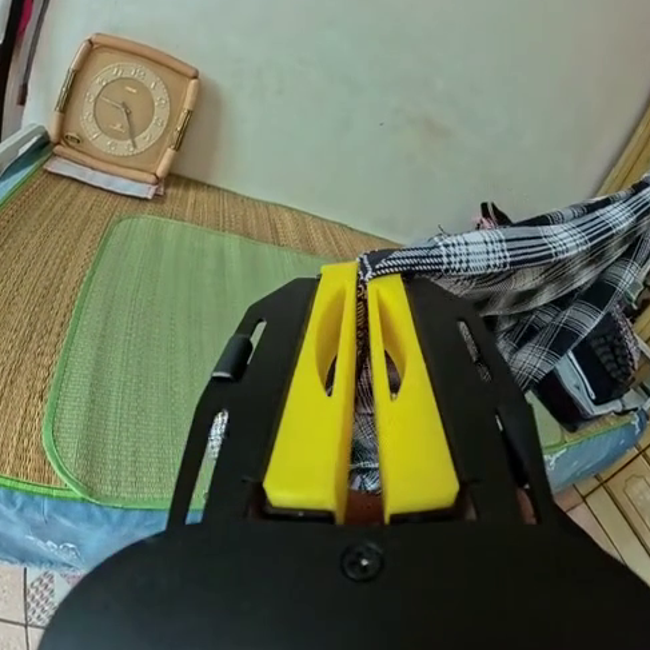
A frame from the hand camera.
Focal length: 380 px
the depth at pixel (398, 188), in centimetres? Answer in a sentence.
The estimated depth of pixel (398, 188) from the camera is 129.6 centimetres.

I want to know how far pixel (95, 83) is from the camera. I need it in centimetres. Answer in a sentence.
The depth of pixel (95, 83) is 78.7 centimetres.

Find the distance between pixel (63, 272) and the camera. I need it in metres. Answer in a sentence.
From where the picture was taken, pixel (63, 272) is about 0.617 metres away.

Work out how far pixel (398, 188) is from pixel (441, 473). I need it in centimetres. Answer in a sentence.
Measured in 3D, the distance from pixel (398, 188) to pixel (441, 473) is 135.8 centimetres.

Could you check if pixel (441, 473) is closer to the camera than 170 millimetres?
Yep.

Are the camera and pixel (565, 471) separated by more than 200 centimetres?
Nope.

